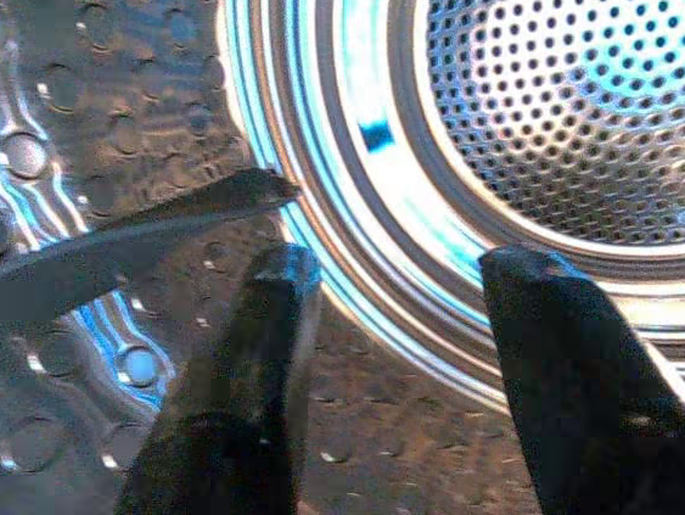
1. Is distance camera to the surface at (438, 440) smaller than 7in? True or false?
false
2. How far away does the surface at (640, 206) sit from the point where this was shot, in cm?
It's roughly 40cm from the lens.
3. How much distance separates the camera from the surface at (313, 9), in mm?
I'd say 401mm.
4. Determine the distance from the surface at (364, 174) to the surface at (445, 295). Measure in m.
Looks like 0.13m.
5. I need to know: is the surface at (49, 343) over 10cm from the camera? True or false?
true
